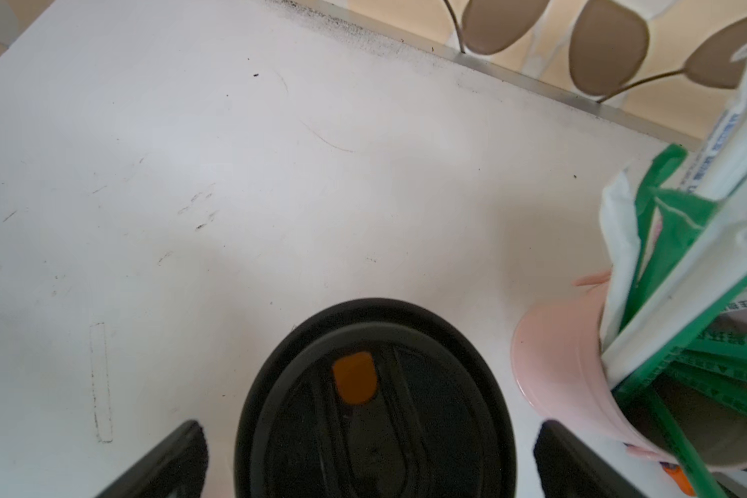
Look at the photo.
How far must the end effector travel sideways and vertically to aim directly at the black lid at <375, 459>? 0.2 centimetres to the right and 0.7 centimetres down
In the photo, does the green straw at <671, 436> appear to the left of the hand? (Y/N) N
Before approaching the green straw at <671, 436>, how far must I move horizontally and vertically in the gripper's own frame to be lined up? 14.1 centimetres to the right and 5.5 centimetres down
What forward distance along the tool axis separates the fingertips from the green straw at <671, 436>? 4.3 centimetres
